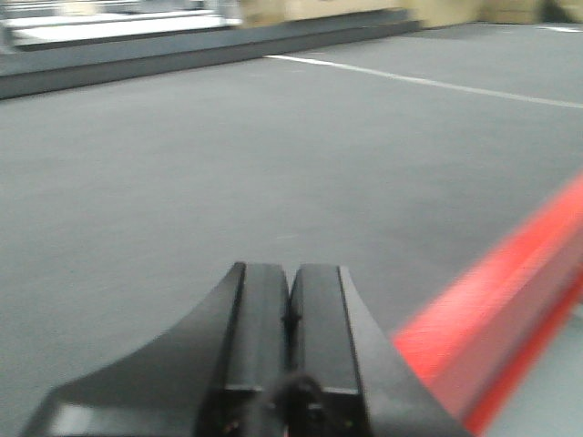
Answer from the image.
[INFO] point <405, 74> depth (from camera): 1055 mm
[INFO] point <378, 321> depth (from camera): 311 mm
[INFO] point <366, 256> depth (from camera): 379 mm
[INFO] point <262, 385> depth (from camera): 80 mm
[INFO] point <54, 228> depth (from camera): 449 mm
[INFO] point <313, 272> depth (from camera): 120 mm
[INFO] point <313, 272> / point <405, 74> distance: 1024 mm
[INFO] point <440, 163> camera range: 552 mm
